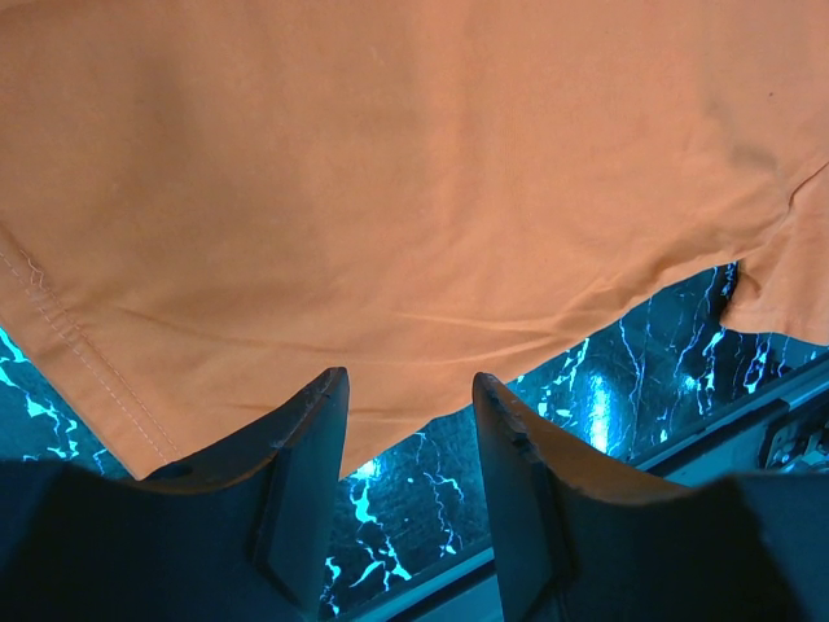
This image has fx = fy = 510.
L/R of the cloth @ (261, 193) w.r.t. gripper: left
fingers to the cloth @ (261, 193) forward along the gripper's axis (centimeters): 8
